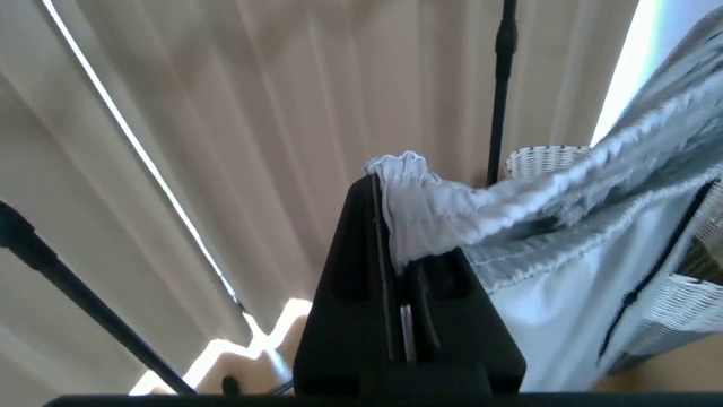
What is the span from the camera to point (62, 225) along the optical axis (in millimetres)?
694

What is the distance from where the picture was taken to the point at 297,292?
1.10 m

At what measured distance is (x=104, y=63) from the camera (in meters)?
0.57

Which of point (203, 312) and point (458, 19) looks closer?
point (458, 19)

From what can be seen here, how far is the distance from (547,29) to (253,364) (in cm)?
123.6

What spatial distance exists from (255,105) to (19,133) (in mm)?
383

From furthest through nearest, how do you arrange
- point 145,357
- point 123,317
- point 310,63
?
point 123,317, point 310,63, point 145,357

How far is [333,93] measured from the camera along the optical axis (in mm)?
777

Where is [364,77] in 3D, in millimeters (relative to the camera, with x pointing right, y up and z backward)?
(17, 275, -822)

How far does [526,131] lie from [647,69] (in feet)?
1.31

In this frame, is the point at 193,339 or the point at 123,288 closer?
the point at 123,288

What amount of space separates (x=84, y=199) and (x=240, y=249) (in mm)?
338

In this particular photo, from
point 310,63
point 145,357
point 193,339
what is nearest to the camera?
point 145,357

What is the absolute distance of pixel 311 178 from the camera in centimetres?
89.8

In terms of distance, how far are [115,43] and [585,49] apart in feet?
3.92

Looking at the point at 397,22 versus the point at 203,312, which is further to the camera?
the point at 203,312

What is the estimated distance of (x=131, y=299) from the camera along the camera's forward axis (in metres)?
0.86

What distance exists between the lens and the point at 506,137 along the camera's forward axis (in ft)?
3.74

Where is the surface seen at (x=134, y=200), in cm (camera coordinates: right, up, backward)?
(-44.0, 0.1, -73.5)

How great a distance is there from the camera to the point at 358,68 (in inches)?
31.75

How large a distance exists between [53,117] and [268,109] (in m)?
0.36

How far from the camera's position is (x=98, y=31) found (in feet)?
1.82

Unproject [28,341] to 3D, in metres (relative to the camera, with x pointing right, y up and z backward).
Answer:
(-0.715, -0.308, -0.807)
